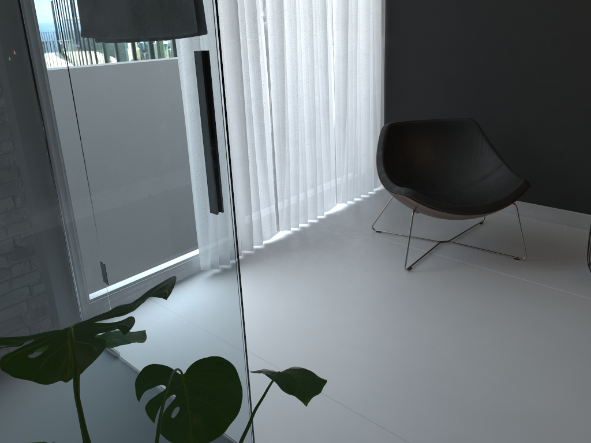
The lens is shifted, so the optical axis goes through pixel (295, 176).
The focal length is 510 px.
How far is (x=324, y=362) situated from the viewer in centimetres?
207

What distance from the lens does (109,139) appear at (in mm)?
1081

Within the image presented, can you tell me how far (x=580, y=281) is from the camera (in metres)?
2.58

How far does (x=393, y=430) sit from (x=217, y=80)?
129cm

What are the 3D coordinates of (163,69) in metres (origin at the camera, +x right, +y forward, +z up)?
(-0.30, 1.15, 0.24)

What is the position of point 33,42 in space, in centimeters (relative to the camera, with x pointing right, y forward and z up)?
(-48, 94, 25)

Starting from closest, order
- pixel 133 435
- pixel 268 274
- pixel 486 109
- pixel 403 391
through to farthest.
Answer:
pixel 133 435 → pixel 403 391 → pixel 268 274 → pixel 486 109

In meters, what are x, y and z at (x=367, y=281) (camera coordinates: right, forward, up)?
(0.38, 2.68, -0.56)

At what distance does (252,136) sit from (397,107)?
1410 millimetres

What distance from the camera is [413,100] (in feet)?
12.3

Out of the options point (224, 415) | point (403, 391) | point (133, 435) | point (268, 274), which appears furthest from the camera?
point (268, 274)

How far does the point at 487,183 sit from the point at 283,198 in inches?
48.2

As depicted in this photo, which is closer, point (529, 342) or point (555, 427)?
point (555, 427)

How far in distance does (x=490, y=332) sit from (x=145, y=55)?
186 centimetres

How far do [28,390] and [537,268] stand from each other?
8.18ft

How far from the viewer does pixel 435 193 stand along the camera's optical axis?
3.04 metres

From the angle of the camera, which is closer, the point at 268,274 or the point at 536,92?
the point at 268,274

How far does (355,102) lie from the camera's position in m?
3.59

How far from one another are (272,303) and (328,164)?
4.13 ft

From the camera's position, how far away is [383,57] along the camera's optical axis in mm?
3810

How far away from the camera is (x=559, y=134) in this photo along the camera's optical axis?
10.3 feet

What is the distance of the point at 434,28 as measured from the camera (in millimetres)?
3503

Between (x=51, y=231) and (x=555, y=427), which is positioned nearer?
(x=51, y=231)
